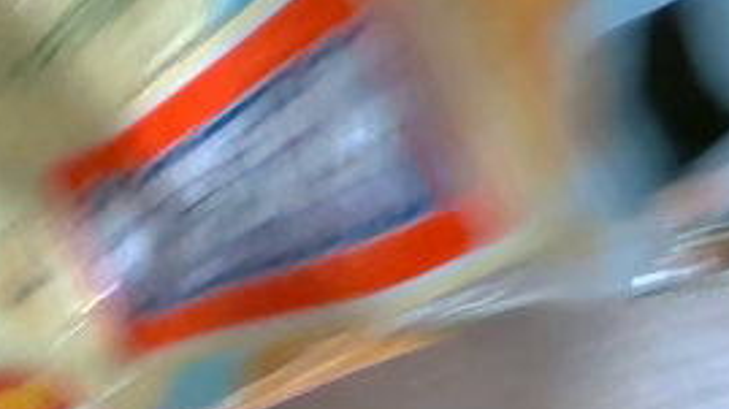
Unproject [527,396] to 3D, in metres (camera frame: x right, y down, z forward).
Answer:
(0.036, 0.043, 0.206)

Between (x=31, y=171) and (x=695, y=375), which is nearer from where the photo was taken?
(x=31, y=171)

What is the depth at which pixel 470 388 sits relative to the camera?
207 millimetres

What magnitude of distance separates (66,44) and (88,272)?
1.47 inches

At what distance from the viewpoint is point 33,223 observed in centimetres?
13.6

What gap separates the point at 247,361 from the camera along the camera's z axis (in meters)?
0.150

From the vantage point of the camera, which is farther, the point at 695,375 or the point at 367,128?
the point at 695,375

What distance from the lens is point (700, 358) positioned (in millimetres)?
195

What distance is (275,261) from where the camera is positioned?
0.143 m

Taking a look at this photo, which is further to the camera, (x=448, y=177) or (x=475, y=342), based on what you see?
(x=475, y=342)

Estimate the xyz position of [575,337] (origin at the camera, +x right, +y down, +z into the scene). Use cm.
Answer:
(4.4, 2.8, 19.6)

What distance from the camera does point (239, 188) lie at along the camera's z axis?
0.455ft

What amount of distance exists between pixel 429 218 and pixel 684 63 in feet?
0.141

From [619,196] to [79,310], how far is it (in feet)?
0.289

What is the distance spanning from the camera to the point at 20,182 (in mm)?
134

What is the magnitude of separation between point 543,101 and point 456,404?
0.097m

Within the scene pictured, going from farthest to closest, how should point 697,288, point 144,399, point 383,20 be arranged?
1. point 697,288
2. point 144,399
3. point 383,20

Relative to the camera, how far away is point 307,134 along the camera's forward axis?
135mm

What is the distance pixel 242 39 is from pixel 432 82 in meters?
0.029

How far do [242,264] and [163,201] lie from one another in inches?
0.64

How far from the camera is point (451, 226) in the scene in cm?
14.1

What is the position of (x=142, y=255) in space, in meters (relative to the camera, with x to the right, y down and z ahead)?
(-0.037, 0.008, 0.142)

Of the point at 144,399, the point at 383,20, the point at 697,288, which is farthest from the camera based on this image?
the point at 697,288
